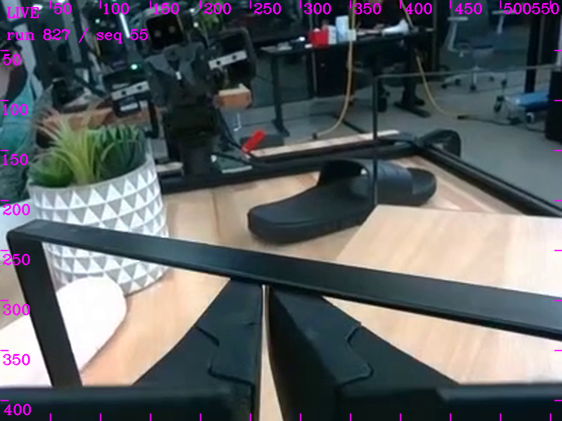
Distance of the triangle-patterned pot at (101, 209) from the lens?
43 cm.
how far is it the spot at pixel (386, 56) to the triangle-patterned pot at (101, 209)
507 cm.
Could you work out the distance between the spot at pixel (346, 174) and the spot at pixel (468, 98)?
510 cm.
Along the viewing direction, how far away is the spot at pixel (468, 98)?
523 cm.
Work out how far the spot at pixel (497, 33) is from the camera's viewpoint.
501 cm.
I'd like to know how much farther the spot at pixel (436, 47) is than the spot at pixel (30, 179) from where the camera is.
464 cm.
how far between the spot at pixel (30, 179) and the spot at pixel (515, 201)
56 cm.
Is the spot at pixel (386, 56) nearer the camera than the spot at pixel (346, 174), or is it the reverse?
The spot at pixel (346, 174).
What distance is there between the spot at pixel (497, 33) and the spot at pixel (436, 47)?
59 cm.
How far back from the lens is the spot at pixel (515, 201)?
59 cm.
